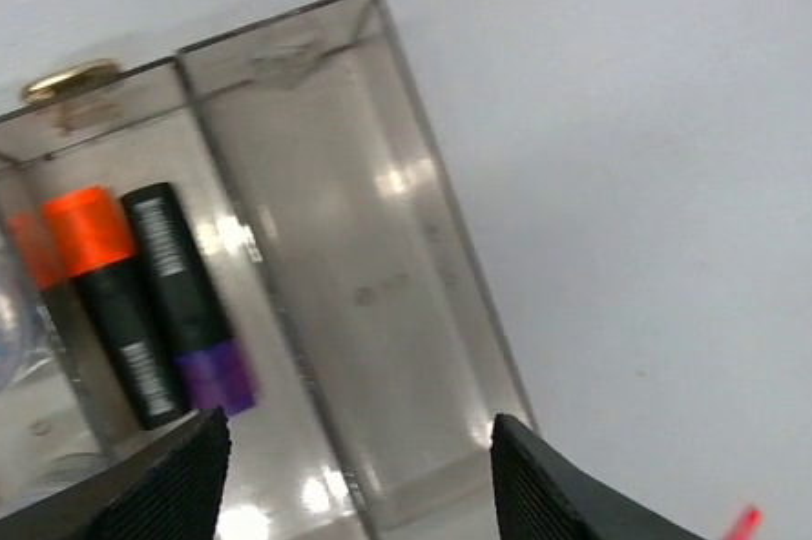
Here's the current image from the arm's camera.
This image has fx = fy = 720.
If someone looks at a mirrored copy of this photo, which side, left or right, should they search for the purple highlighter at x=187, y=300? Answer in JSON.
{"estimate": "right"}
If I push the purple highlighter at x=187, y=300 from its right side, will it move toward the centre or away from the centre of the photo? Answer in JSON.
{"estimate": "away from the centre"}
